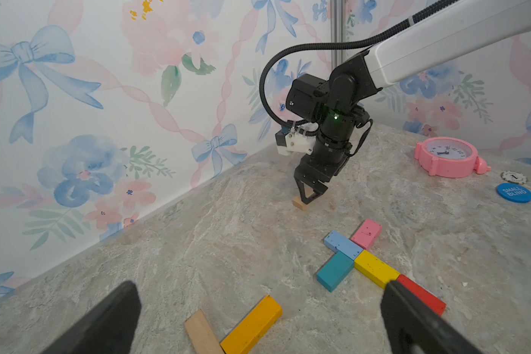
If the hand keeps moving straight where it points, how far until the fingertips are level with the short yellow block at (382, 273)? Use a full sentence.
The fingertips would draw level with the short yellow block at (382, 273) after a forward move of 7.8 inches.
If the hand keeps moving straight where it points, how far until the fingertips are level with the teal block at (336, 269)? Use a full sentence.
The fingertips would draw level with the teal block at (336, 269) after a forward move of 8.5 inches.
If the hand keeps moving straight where it points, how far until the fingertips are level with the light-blue block at (341, 244)? Use a full sentence.
The fingertips would draw level with the light-blue block at (341, 244) after a forward move of 10.2 inches.
In this wrist-cam shot, is the teal block at (336, 269) on the left or the right side of the fingers? Use a full sentence.
Horizontally, the teal block at (336, 269) is offset from the gripper to the right.
